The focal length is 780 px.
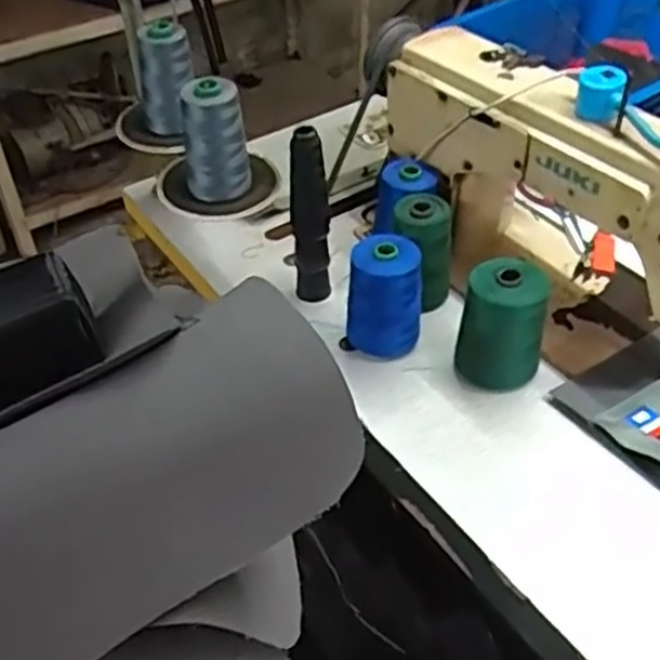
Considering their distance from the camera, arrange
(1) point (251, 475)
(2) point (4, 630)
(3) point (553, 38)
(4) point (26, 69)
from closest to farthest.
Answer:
1. (2) point (4, 630)
2. (1) point (251, 475)
3. (3) point (553, 38)
4. (4) point (26, 69)

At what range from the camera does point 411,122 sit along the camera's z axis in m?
0.88

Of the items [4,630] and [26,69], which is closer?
[4,630]

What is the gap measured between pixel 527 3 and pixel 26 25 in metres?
1.20

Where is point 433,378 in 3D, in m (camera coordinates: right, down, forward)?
(0.104, 0.049, 0.780)

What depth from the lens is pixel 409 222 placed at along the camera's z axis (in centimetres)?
79.5

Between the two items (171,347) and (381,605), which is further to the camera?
(381,605)

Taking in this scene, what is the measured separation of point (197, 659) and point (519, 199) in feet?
2.57

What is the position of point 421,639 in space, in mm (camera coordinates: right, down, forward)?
(84, 285, 701)

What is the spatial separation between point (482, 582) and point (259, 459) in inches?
13.58

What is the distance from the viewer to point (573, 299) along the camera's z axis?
86.2cm

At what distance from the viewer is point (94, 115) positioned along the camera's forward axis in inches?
85.68

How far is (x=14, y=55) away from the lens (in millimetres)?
1995

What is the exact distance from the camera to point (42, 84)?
213.4 cm

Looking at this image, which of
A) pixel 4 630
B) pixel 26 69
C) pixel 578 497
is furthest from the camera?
pixel 26 69

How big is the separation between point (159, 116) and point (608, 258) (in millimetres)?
534

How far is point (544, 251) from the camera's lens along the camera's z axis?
941mm

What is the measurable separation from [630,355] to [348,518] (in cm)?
33.6

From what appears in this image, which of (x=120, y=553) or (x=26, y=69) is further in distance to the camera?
(x=26, y=69)

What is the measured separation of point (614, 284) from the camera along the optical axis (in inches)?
34.77

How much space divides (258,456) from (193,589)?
0.205ft

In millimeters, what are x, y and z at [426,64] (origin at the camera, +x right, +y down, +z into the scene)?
(103, -283, 850)

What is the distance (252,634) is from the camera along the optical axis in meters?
0.35
